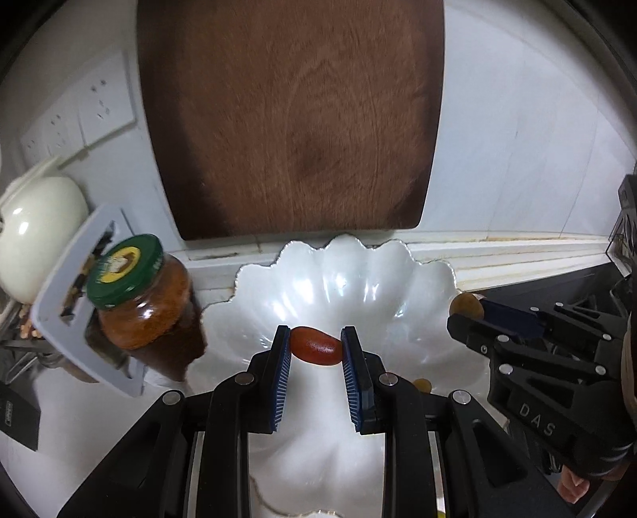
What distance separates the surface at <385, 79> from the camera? 14.8 centimeters
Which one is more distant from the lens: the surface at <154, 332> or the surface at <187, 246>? the surface at <187, 246>
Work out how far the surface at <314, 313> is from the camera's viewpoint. 27.7 centimeters
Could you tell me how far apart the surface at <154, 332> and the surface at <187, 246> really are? 16.0 centimeters
